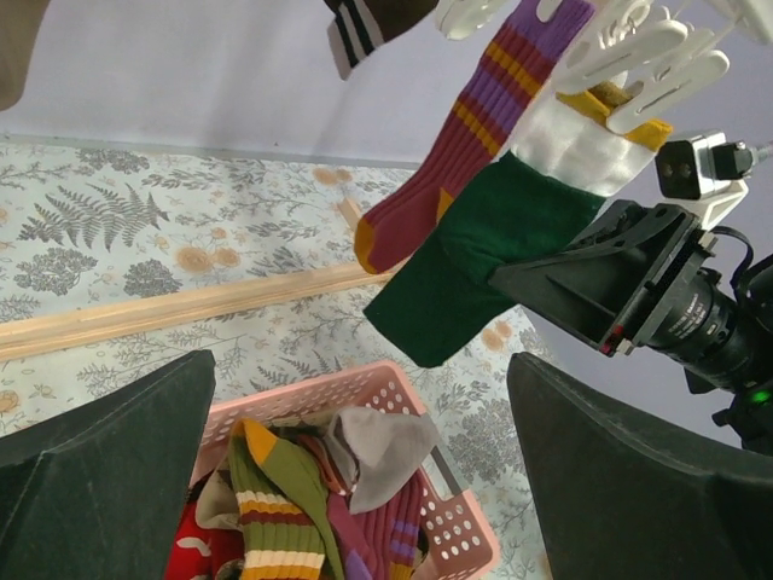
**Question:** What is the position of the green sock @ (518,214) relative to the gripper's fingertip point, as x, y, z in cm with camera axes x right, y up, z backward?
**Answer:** (9.1, 6.7, -16.1)

